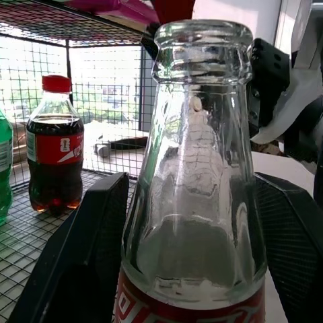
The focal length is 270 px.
The distance from the camera to the plastic cola bottle @ (55, 162) is 29.8cm.
By my estimate, the point at (305, 218) is 6.6cm from the camera.
By my estimate, the point at (216, 72) is 7.7cm from the camera.
The point at (134, 295) sits 7.4cm from the camera.
From the viewpoint of this photo, the point at (33, 186) is 31.0cm away.
The point at (309, 84) appears at a camera distance of 16.0cm.
